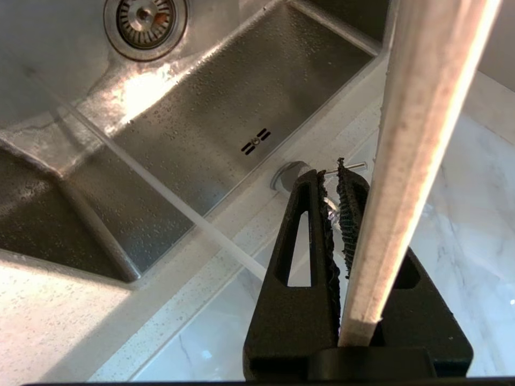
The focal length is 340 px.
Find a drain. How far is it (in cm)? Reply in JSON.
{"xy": [144, 22], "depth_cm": 45.1}
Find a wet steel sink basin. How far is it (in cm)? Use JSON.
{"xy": [56, 204], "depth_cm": 42.9}
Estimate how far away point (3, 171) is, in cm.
37.3
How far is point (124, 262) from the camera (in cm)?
45.5
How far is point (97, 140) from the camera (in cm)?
50.9
